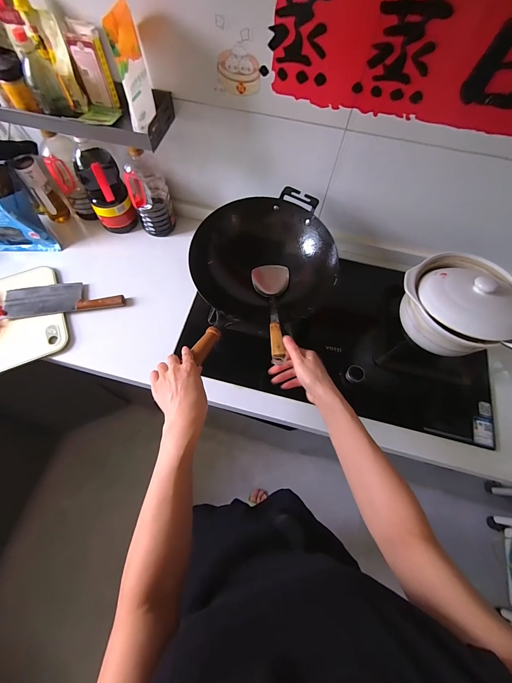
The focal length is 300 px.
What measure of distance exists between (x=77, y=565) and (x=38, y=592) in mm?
156

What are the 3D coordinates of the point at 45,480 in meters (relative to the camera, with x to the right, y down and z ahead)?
(-0.926, 0.608, 1.291)

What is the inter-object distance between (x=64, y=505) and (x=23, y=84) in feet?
5.093

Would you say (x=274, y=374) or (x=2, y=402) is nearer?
(x=274, y=374)

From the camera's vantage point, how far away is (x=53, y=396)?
1266 mm

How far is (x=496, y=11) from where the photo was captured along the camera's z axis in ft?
1.413

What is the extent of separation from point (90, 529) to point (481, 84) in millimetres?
2025

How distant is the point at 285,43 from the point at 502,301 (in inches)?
24.13

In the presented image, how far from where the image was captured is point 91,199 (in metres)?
0.789

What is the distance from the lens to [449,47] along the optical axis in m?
0.475

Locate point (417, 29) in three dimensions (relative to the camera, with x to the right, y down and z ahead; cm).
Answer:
(25.5, -49.5, 46.5)

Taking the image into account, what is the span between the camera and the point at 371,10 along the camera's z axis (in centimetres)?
45.8

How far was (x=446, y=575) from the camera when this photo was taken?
0.319 m

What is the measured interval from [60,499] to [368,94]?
1.800 meters

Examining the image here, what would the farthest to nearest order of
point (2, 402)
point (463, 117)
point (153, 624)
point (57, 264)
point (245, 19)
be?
1. point (2, 402)
2. point (57, 264)
3. point (463, 117)
4. point (245, 19)
5. point (153, 624)

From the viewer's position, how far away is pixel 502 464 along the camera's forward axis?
808 millimetres

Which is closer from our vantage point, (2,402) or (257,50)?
(257,50)

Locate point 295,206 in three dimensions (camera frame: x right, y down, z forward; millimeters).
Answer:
(95, -333, 726)

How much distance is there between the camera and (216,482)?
1442 millimetres

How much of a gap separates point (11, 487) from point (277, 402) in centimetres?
119.4

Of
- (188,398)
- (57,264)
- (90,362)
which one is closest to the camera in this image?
(188,398)

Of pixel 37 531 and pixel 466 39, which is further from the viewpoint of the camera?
pixel 37 531

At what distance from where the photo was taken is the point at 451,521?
1366 mm
